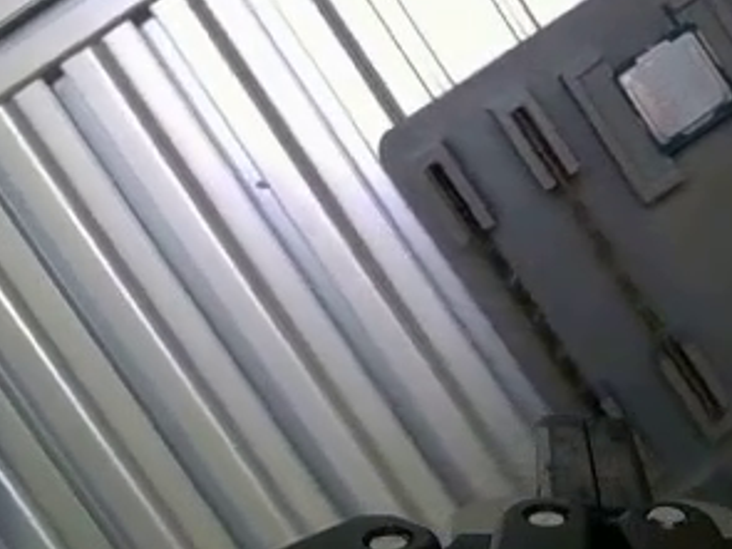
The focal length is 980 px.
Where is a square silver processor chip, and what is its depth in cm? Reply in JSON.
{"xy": [673, 83], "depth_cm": 35.8}
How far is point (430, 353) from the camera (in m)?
0.38
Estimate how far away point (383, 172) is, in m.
0.37
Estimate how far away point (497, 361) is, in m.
0.38
